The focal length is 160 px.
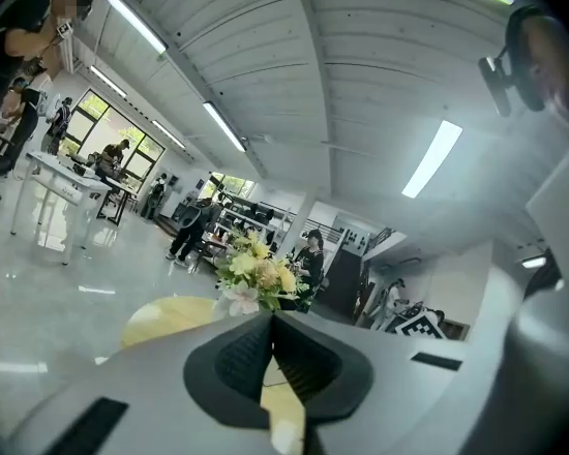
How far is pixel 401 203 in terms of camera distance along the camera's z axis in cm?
266.0

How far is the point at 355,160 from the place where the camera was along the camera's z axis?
2358 millimetres

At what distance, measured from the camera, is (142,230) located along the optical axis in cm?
269.7

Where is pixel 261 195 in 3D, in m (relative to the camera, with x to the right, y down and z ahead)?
(-0.705, -0.974, 4.709)

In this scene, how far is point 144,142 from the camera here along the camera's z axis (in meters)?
3.269

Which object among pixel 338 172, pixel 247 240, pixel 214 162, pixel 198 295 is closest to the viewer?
pixel 247 240

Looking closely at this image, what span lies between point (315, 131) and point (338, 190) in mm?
1541

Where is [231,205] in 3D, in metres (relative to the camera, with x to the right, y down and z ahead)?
(-1.320, -0.565, 3.734)

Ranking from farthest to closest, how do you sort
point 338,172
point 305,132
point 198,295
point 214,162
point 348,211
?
point 214,162 → point 348,211 → point 338,172 → point 305,132 → point 198,295

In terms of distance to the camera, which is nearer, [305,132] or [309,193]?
[305,132]

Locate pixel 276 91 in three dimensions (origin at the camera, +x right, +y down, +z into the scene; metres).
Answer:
(-0.064, -1.836, 1.747)

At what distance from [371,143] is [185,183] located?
463.0 centimetres

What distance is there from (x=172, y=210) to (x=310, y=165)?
3.939m

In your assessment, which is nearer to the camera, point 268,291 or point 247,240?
point 268,291

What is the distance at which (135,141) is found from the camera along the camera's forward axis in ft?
9.983

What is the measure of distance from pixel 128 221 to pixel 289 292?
419.7 centimetres

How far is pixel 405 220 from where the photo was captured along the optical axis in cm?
293.7

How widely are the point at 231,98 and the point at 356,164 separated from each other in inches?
91.76

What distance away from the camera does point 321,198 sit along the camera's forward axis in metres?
3.580

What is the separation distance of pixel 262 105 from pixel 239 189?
2834mm

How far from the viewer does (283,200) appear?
4.536 metres

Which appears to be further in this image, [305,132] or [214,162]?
[214,162]

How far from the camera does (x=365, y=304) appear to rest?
13.563 feet
